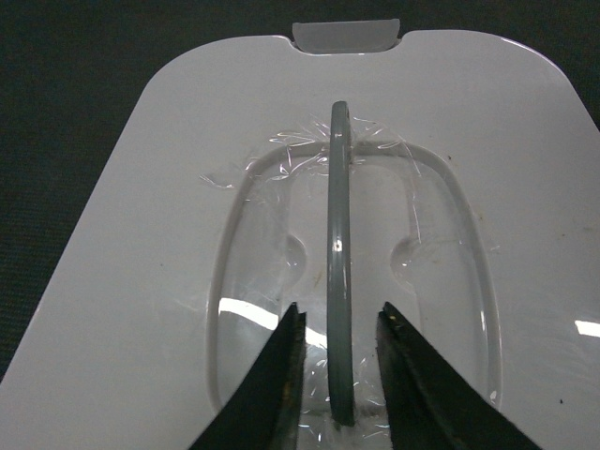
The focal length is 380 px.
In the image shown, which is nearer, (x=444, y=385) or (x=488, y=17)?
(x=444, y=385)

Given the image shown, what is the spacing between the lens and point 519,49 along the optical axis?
0.198m

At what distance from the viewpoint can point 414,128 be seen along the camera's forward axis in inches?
6.78

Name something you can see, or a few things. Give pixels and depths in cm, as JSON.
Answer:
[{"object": "white lid", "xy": [141, 308], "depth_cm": 13.9}]

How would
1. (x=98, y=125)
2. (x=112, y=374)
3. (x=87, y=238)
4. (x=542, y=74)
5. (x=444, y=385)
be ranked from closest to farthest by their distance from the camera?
(x=444, y=385) < (x=112, y=374) < (x=87, y=238) < (x=542, y=74) < (x=98, y=125)

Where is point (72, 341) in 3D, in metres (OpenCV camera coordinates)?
(-0.084, 0.039, 0.134)

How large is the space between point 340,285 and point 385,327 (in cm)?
1.5

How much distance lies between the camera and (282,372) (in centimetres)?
7.3

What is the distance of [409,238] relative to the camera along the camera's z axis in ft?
0.464

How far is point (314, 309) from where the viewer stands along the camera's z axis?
5.12 inches

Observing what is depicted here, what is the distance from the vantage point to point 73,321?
0.138 metres

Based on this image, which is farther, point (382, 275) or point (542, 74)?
point (542, 74)

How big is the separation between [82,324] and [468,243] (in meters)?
0.146

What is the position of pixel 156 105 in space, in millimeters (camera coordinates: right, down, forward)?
(-79, -67, 195)

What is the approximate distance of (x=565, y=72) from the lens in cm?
20.7

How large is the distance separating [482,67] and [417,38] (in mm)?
39

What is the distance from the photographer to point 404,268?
13.6cm

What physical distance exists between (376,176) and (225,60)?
0.119 m
